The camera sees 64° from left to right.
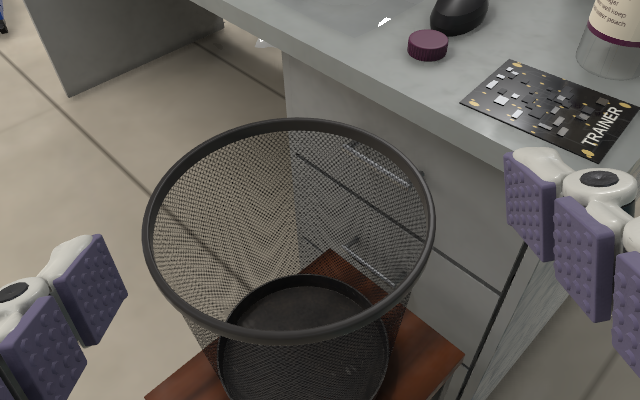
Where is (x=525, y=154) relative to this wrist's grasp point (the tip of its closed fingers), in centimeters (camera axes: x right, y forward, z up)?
(5.8, -1.6, 2.0)

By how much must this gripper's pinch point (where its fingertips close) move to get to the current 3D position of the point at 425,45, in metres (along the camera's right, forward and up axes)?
(0.120, 0.409, 0.178)

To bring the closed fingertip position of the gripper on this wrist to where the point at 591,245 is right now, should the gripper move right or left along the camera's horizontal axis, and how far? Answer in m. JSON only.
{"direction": "right", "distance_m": 0.058}

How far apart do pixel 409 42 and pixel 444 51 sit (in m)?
0.04

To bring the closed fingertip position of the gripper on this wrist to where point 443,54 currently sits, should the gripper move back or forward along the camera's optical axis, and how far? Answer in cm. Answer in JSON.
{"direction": "forward", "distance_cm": 41.6}

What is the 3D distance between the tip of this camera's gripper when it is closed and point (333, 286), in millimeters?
584

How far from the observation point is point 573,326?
1.18 meters

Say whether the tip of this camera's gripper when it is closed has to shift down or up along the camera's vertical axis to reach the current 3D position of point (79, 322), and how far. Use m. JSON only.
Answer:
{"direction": "down", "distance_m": 0.024}

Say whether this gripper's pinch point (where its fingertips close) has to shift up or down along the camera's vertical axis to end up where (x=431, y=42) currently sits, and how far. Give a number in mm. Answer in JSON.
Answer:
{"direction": "up", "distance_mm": 182}

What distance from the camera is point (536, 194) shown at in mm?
122

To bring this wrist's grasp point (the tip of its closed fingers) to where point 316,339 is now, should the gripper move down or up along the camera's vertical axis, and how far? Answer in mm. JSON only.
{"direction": "down", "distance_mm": 94}

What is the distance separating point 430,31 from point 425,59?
40 mm

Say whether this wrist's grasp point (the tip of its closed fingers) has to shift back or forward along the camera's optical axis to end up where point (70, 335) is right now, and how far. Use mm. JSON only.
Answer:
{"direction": "back", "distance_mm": 24}

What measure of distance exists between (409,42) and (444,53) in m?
0.04

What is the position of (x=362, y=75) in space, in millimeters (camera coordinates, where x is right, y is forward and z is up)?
(46, 555, 136)

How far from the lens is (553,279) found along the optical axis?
77.6 centimetres

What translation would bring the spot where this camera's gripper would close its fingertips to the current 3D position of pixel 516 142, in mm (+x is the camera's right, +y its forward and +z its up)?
(185, 319, 61)

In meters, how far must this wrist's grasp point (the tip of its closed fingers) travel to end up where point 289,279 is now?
0.58

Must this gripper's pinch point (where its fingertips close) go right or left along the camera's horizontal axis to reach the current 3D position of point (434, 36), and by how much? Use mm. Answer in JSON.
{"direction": "right", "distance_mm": 133}

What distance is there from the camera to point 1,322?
0.12 metres
